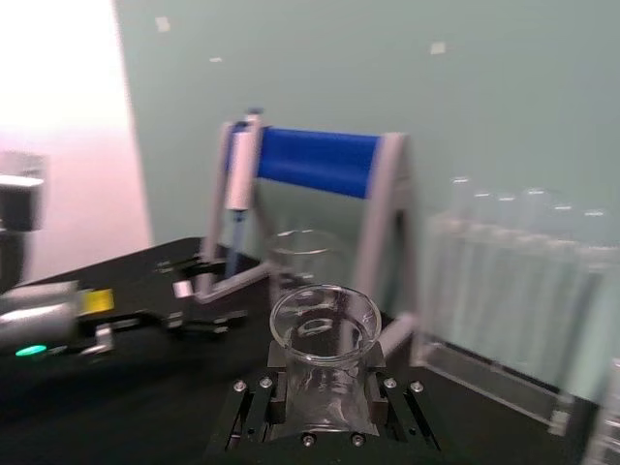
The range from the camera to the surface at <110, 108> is ninety-four centimetres.
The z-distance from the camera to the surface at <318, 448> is ten centimetres.
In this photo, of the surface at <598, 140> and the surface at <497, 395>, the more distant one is the surface at <497, 395>.
